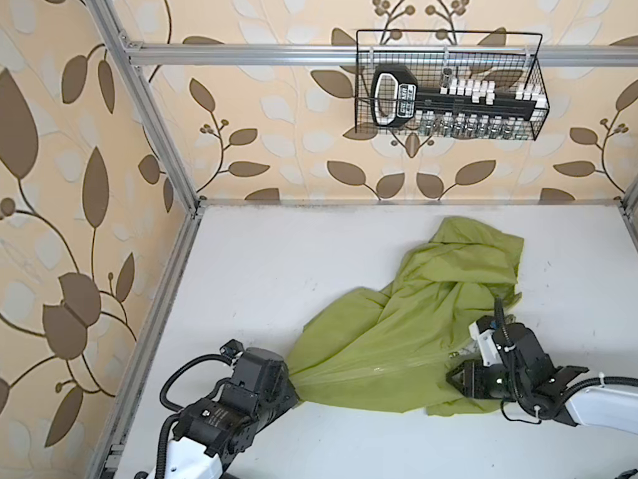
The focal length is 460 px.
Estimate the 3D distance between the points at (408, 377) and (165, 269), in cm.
68.4
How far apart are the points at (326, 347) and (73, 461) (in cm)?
48.6
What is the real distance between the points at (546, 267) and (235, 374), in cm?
77.3
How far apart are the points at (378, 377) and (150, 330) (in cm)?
55.0
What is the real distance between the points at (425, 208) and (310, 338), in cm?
50.6
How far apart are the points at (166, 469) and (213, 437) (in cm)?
5.8
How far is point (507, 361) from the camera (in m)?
0.731
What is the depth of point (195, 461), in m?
0.524
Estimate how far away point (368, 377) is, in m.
0.878
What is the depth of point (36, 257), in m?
0.729
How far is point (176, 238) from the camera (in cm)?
122.2
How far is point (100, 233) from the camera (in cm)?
88.5
